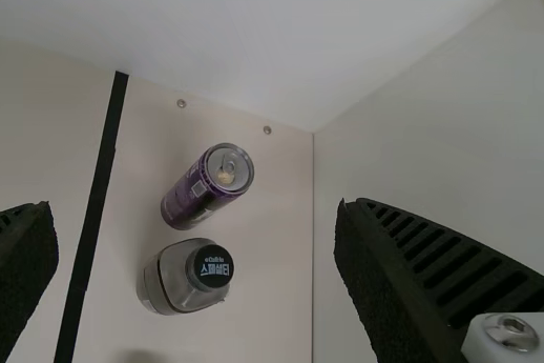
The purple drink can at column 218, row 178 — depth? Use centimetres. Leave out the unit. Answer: 40.2
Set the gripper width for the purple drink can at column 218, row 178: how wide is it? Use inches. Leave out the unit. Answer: 2.1
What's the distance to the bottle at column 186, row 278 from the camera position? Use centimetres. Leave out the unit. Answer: 35.9
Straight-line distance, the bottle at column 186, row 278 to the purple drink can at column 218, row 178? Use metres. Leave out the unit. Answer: 0.101
